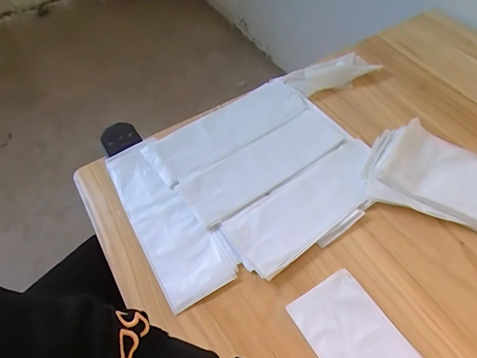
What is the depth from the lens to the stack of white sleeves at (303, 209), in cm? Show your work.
Edges: (230, 243), (369, 151)
Physical span across the line of sight ≈ 22.4 cm
Apparent span = √((369 - 230)² + (243 - 151)²) = 167 px
Focal length ≈ 360 px
Depth = focal length · physical span / apparent span = 360 · 22.4 / 167 = 48.3 cm
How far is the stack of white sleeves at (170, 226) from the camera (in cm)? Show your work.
Edges: (134, 145), (208, 294)
Physical span across the line of sight ≈ 22.6 cm
Apparent span = √((208 - 134)² + (294 - 145)²) = 166 px
Depth = focal length · physical span / apparent span = 360 · 22.6 / 166 = 49.0 cm
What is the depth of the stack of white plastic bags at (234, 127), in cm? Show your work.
Edges: (155, 170), (297, 93)
Physical span across the line of sight ≈ 25.4 cm
Apparent span = √((297 - 155)² + (170 - 93)²) = 162 px
Depth = focal length · physical span / apparent span = 360 · 25.4 / 162 = 56.4 cm
